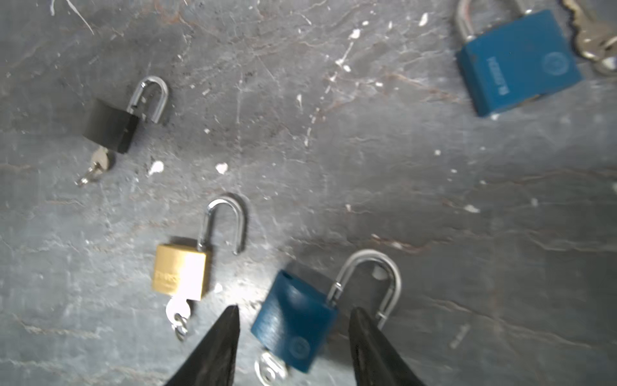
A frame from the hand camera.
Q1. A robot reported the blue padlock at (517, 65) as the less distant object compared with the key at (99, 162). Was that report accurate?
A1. yes

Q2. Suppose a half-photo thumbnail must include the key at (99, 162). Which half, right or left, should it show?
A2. left

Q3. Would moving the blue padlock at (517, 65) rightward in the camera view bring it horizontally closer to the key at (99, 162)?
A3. no

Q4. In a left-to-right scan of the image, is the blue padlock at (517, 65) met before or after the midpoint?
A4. after

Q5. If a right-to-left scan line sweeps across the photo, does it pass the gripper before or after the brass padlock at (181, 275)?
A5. before

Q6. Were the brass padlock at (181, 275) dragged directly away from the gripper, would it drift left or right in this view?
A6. left

